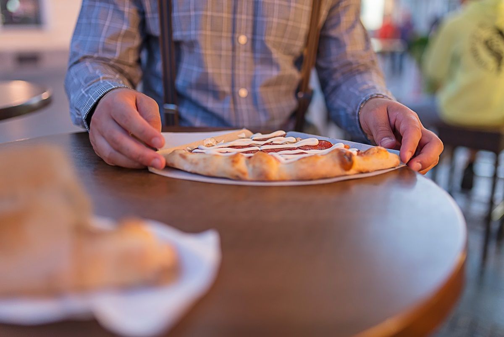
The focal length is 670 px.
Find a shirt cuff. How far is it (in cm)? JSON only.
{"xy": [95, 98], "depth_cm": 92.9}
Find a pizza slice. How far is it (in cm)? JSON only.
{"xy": [275, 158], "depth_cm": 82.4}
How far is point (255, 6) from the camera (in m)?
1.16
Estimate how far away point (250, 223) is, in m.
0.69
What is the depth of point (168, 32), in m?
1.13
